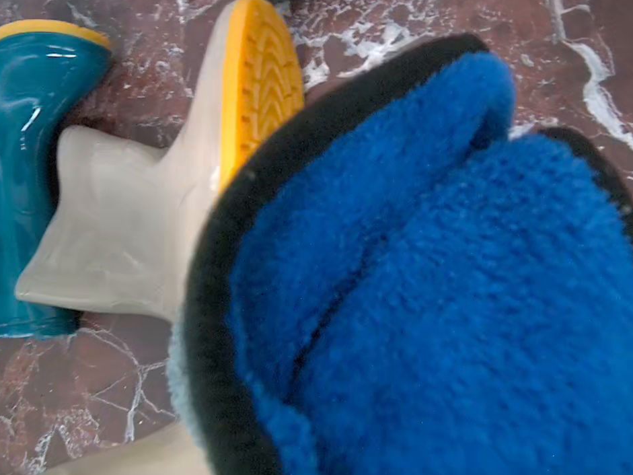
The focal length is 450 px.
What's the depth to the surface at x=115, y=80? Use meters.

0.481 m.

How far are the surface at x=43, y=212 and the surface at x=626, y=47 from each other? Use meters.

0.530 m.

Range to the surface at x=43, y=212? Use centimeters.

48.3 cm.

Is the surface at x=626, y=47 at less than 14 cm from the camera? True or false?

False.

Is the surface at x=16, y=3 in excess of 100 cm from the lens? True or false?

False.

